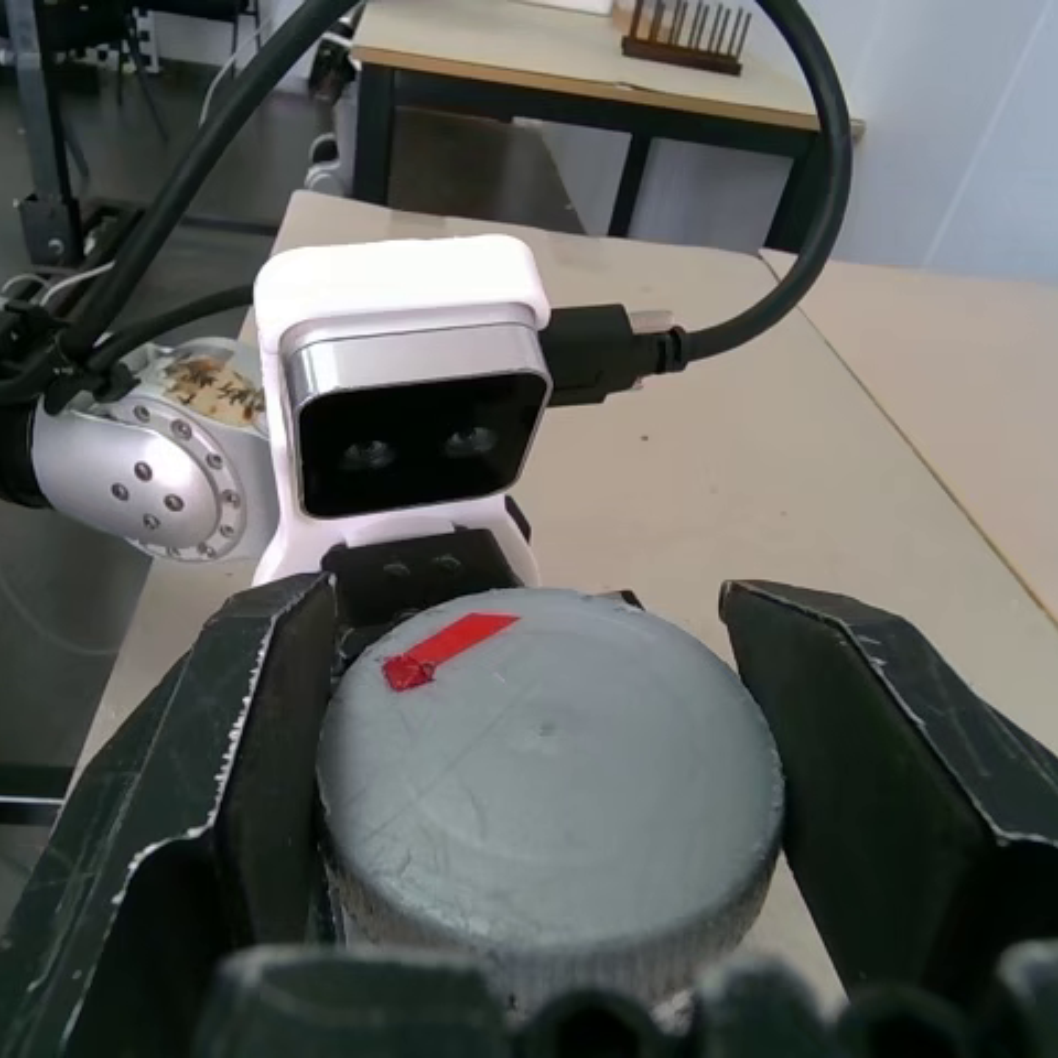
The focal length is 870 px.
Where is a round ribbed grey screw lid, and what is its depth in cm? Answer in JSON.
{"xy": [556, 810], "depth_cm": 7.8}
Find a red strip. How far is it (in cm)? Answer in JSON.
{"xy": [411, 671], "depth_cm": 9.2}
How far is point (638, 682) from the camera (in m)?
0.09
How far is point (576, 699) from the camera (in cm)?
8.8
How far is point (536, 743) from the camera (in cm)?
8.4
